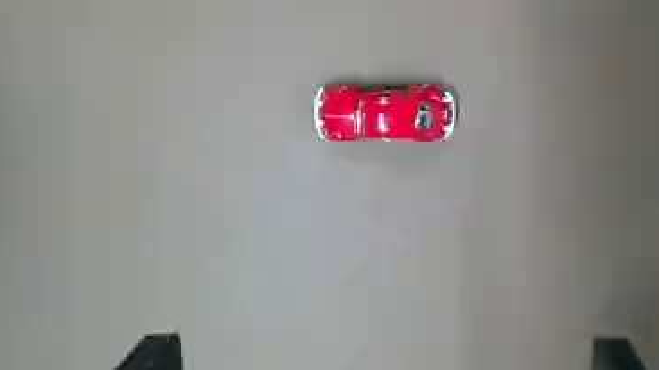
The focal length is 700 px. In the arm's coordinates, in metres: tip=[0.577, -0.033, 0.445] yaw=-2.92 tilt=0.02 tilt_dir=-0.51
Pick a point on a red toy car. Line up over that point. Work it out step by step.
Red toy car: pixel (419, 114)
Going straight down, the gripper lands at: (435, 127)
Offset right in the image ≈ -0.013 m
Offset up in the image ≈ 0.011 m
Image right, in the arm's axes = (cos(yaw), sin(yaw)) = (cos(-2.92), sin(-2.92)) = (-0.976, -0.220)
Image up, in the arm's axes = (-sin(yaw), cos(yaw)) = (0.220, -0.976)
Move = offset right · image right + offset up · image up = -0.013 · (-0.976, -0.220) + 0.011 · (0.220, -0.976) = (0.015, -0.008) m
Goal = tip + move = (0.577, -0.033) + (0.015, -0.008) = (0.592, -0.041) m
Length of the move = √(0.015² + (-0.008)²) = 0.017 m
Already lined up (within 0.02 m)? 0.017 < 0.02, so yes
